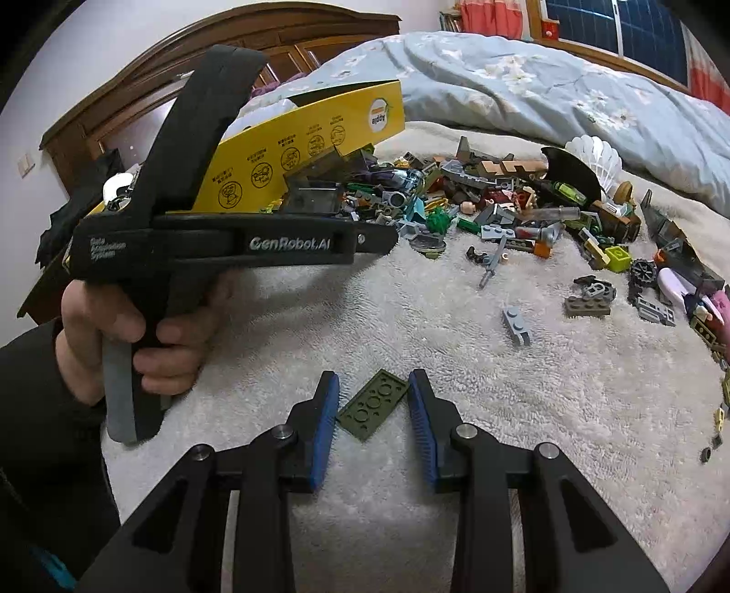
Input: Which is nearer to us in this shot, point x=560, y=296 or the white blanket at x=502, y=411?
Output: It's the white blanket at x=502, y=411.
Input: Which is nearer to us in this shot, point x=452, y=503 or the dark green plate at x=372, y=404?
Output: It's point x=452, y=503.
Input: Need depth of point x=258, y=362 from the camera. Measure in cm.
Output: 13.4 cm from the camera.
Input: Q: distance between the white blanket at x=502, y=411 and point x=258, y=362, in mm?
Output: Straight line: 117 mm.
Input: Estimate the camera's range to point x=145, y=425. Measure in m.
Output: It's 0.109 m away.
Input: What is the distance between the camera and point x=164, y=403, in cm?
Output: The depth is 11.9 cm.
